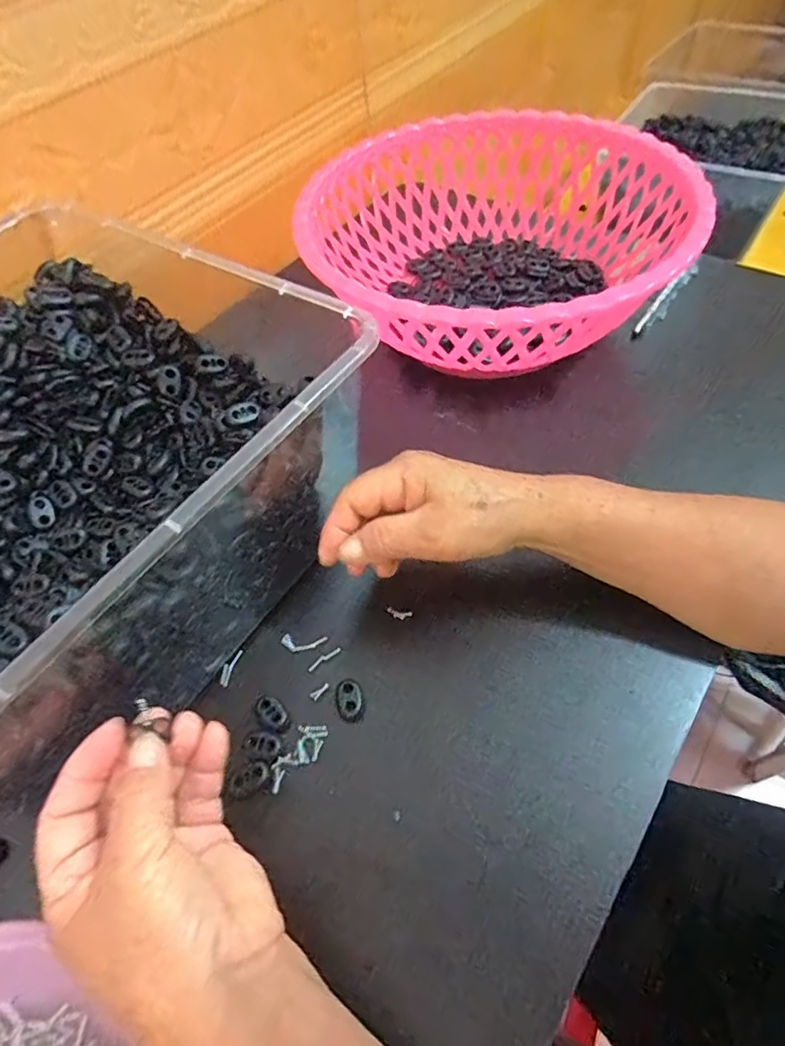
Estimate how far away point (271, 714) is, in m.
0.310
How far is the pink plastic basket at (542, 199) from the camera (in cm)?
46.3
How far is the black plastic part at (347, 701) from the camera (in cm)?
31.6
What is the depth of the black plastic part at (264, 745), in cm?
30.5
